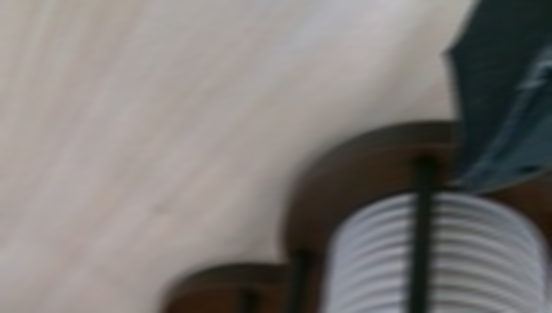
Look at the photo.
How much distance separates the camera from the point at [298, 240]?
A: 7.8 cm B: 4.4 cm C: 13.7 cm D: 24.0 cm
D

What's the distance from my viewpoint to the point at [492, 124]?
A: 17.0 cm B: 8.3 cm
B

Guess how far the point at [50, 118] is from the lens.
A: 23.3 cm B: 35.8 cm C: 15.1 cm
A

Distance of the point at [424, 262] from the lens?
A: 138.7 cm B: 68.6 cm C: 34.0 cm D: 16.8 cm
D

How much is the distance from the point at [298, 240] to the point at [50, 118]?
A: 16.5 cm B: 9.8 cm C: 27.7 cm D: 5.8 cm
B

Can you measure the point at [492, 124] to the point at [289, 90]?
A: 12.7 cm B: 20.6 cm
A

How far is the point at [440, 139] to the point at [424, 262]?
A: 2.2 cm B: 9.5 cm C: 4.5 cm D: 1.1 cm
C

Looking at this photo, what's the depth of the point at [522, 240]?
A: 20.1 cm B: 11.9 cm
A

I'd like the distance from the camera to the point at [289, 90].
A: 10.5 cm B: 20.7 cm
B

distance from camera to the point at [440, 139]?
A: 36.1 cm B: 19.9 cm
B

